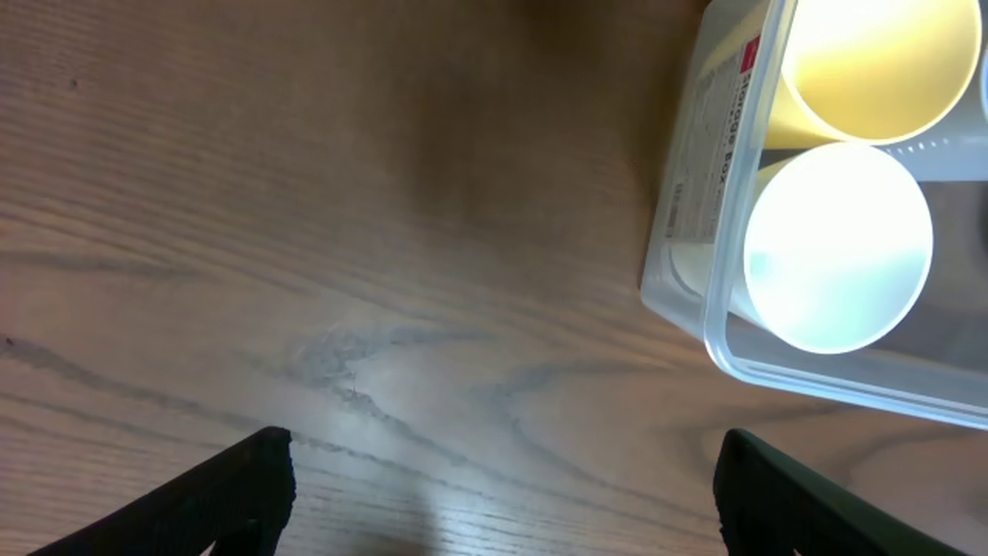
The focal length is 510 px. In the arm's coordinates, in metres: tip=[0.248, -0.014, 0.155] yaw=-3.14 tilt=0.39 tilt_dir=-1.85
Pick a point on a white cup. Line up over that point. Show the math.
White cup: pixel (837, 249)
Spot straight below the gripper: (459, 323)
Offset right in the image ≈ 0.141 m
Offset up in the image ≈ 0.041 m
Image right, in the arm's axes = (cos(yaw), sin(yaw)) = (cos(-3.14), sin(-3.14)) = (-1.000, -0.002)
Image up, in the arm's axes = (-sin(yaw), cos(yaw)) = (0.002, -1.000)
Move = offset right × image right + offset up × image up = 0.141 × (-1.000, -0.002) + 0.041 × (0.002, -1.000) = (-0.141, -0.041) m
Target = tip + move = (0.248, -0.014) + (-0.141, -0.041) = (0.107, -0.055) m
Distance to move = √((-0.141)² + (-0.041)²) = 0.147 m
Lined up before moving (within 0.02 m)? 0.147 ≥ 0.02, so no
